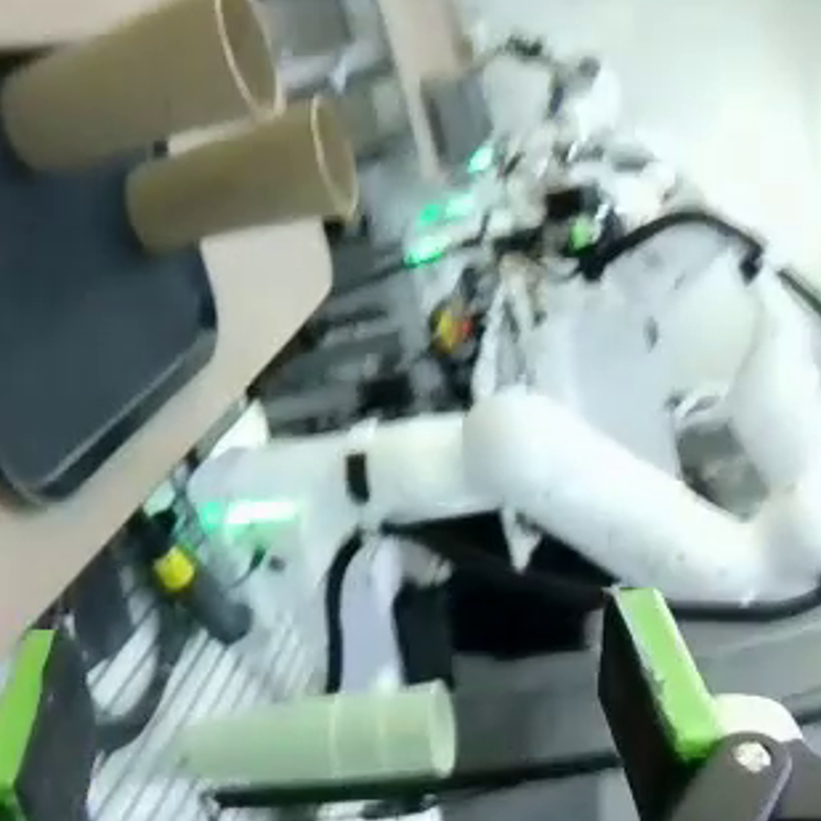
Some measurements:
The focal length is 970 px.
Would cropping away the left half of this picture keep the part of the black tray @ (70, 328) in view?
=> No
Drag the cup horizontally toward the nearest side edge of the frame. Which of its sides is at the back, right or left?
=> Right
